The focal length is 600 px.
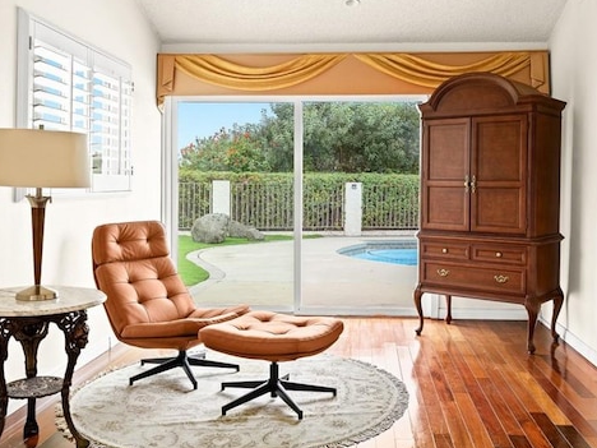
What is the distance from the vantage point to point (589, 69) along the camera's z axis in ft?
13.4

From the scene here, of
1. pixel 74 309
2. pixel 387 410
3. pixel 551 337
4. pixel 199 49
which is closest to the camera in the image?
pixel 74 309

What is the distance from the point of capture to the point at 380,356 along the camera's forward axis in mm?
4078

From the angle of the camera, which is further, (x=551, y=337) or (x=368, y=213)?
(x=368, y=213)

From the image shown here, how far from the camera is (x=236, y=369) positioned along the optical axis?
12.2 feet

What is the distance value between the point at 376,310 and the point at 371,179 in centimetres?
120

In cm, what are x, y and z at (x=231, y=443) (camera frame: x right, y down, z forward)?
(-30, 98, 270)

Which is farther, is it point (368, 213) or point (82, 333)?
point (368, 213)

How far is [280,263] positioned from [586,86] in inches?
116

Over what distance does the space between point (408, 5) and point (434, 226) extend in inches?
69.5

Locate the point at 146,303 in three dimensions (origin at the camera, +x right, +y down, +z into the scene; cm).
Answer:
(-88, 46, 355)

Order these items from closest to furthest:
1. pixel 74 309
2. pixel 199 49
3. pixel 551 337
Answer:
pixel 74 309
pixel 551 337
pixel 199 49

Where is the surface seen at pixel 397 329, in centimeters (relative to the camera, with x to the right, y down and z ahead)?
(81, 87, 485)

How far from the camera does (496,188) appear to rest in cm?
427

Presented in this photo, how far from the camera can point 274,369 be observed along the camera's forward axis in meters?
3.15

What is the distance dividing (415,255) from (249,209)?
158cm

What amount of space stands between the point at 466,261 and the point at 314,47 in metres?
2.28

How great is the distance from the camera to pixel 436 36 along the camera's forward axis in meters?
5.03

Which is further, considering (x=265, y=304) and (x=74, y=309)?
(x=265, y=304)

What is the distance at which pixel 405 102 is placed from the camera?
5.32 meters

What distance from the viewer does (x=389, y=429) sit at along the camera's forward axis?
284 centimetres

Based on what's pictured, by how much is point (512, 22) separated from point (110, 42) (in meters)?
3.15

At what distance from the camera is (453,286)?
450 cm
